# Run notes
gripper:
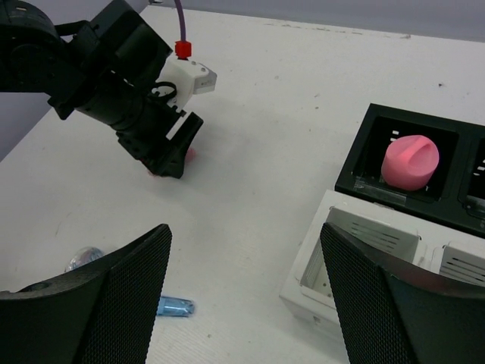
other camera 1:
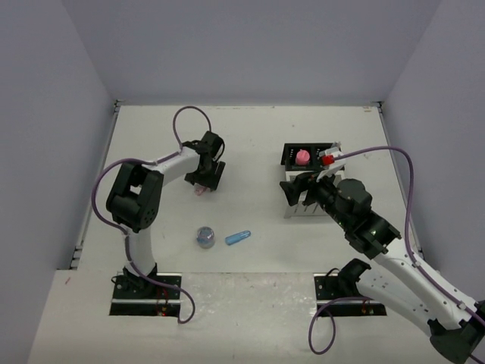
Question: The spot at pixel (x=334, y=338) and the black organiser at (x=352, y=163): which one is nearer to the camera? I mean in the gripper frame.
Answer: black organiser at (x=352, y=163)

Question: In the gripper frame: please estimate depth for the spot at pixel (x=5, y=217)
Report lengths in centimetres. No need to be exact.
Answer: 53

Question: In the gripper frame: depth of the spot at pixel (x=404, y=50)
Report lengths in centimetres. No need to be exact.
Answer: 51

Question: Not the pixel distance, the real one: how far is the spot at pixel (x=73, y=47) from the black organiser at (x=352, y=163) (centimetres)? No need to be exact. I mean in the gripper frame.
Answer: 29

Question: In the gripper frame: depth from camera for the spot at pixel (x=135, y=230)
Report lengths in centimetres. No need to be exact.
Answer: 46

